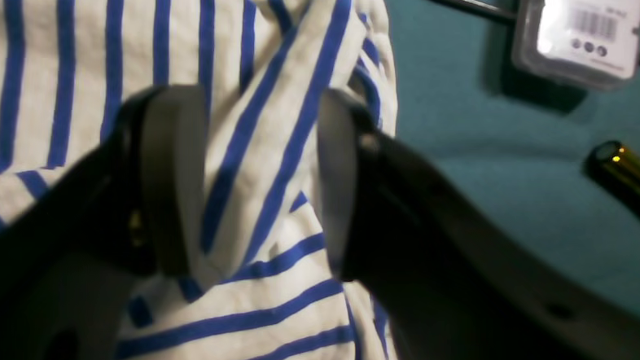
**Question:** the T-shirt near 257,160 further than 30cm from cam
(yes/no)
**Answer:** no

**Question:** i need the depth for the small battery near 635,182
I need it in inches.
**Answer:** 8.8in

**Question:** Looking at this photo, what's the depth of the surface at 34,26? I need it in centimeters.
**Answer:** 15.3cm

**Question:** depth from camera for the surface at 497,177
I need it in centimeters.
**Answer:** 21.4cm

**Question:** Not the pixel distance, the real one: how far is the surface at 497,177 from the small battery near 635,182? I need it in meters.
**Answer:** 0.064m

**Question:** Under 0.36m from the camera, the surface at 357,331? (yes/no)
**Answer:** yes

